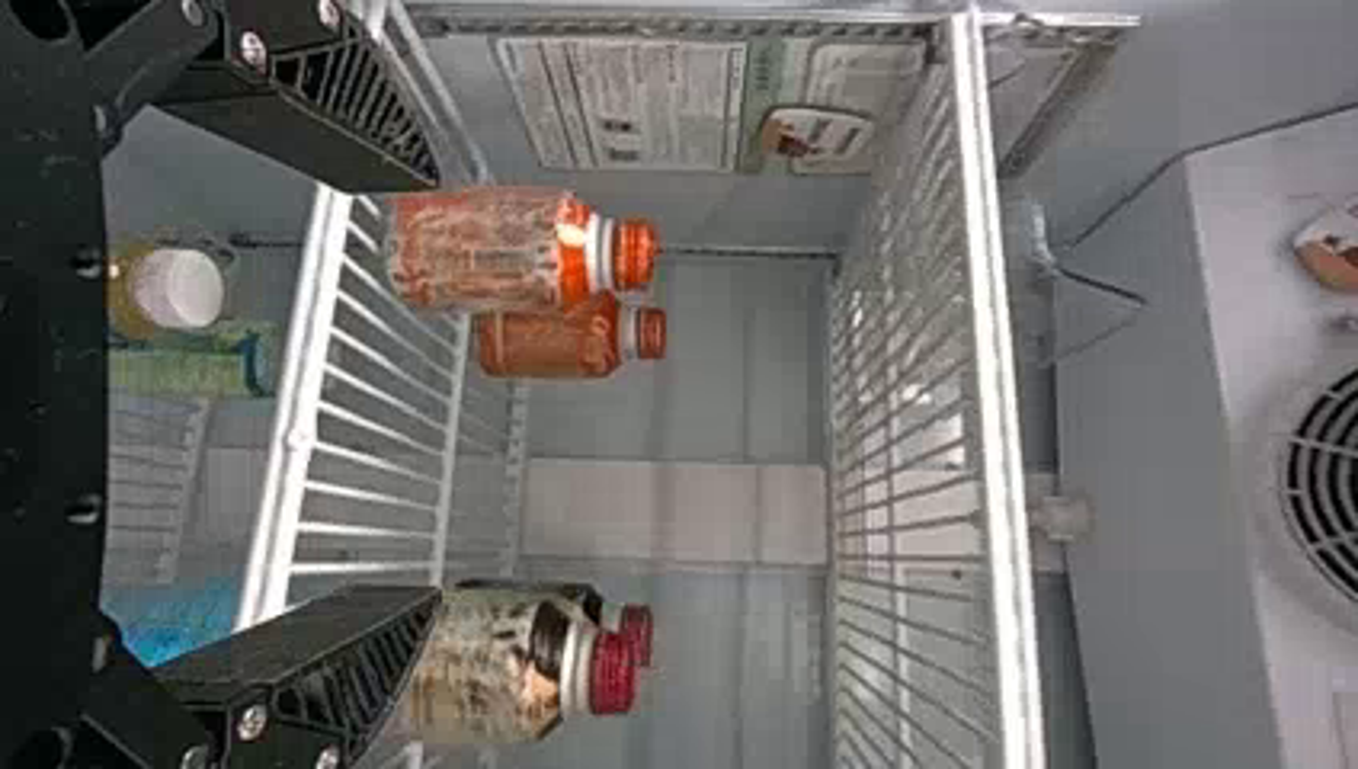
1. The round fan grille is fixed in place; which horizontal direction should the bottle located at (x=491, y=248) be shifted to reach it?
right
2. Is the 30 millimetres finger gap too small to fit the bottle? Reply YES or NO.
YES
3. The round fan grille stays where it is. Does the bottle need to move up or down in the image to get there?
down
